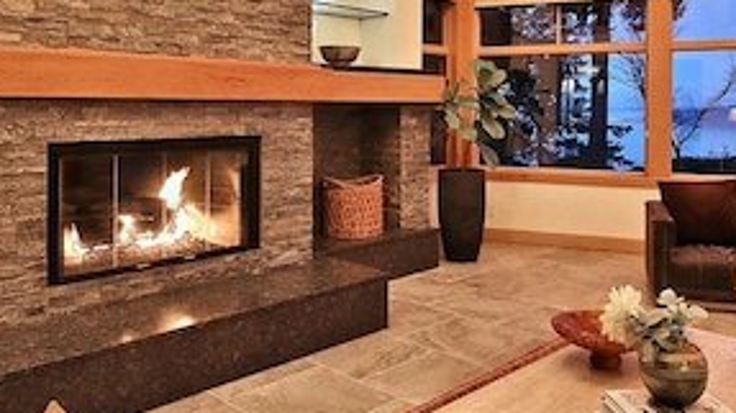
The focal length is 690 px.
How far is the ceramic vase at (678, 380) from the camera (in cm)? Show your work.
Edge pixels: (640, 376), (709, 376)
Actual size: about 19.9 cm
Apparent size = 709 - 640 = 69 px
Distance from the camera = focal length * actual size / apparent size = 690 * 19.9 / 69 = 199.0 cm
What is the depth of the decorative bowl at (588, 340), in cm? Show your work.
Edge pixels: (557, 312), (619, 368)
Actual size: about 30.3 cm
Apparent size = sqrt((619 - 557)^2 + (368 - 312)^2) = 84 px
Distance from the camera = focal length * actual size / apparent size = 690 * 30.3 / 84 = 248.9 cm
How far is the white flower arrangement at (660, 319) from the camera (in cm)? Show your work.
Edge pixels: (601, 309), (706, 318)
Actual size: about 31.4 cm
Apparent size = sqrt((706 - 601)^2 + (318 - 309)^2) = 105 px
Distance from the camera = focal length * actual size / apparent size = 690 * 31.4 / 105 = 206.3 cm
